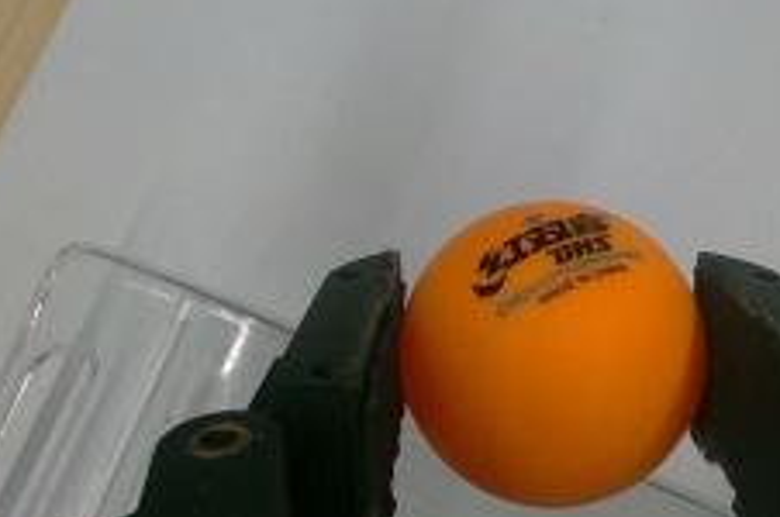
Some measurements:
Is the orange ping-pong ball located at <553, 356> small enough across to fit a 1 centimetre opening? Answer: No
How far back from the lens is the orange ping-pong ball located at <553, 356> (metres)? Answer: 0.076 metres
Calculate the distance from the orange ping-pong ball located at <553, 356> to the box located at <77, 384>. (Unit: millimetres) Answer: 307 millimetres
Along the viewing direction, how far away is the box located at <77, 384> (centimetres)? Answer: 32.0 centimetres
